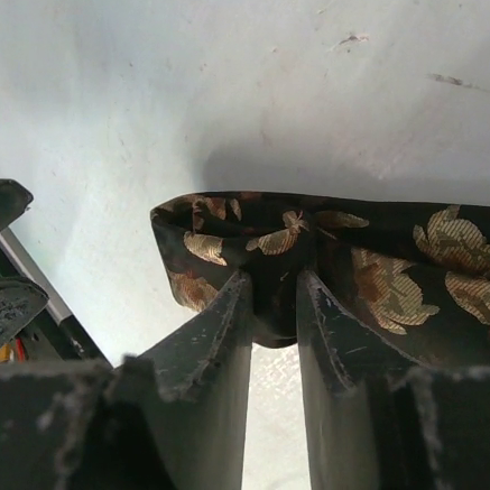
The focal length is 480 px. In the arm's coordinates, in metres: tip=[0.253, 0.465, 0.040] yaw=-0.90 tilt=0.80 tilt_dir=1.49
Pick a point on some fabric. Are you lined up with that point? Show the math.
Fabric: pixel (483, 285)
Spot straight below the gripper: (273, 279)
Error right in the picture ≈ 0.057 m
Error up in the picture ≈ 0.009 m
Picture right, in the arm's axes = (cos(yaw), sin(yaw)) = (cos(-0.90), sin(-0.90)) = (0.622, -0.783)
Picture up, in the arm's axes = (-sin(yaw), cos(yaw)) = (0.783, 0.622)
Move = error right × picture right + error up × picture up = 0.057 × (0.622, -0.783) + 0.009 × (0.783, 0.622) = (0.043, -0.039) m
New position = tip + move = (0.253, 0.465) + (0.043, -0.039) = (0.296, 0.426) m
Length of the move = √(0.043² + (-0.039)²) = 0.058 m
Lined up (within 0.02 m)? 0.058 ≥ 0.02, so no
